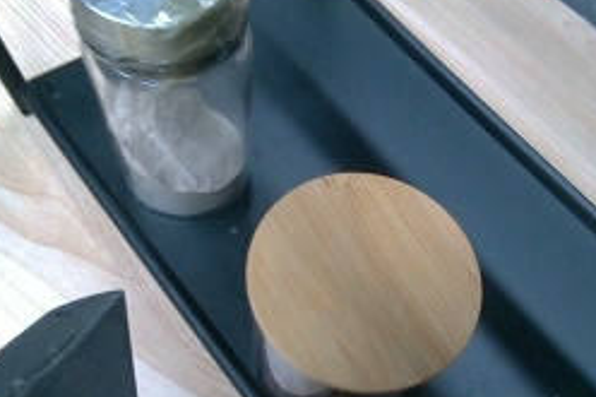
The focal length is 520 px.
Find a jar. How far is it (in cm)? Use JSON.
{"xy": [164, 32], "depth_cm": 15.2}
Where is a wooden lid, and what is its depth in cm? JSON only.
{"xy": [361, 263], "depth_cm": 14.9}
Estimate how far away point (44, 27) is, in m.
0.30
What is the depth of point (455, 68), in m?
0.32
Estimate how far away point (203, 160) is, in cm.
21.0
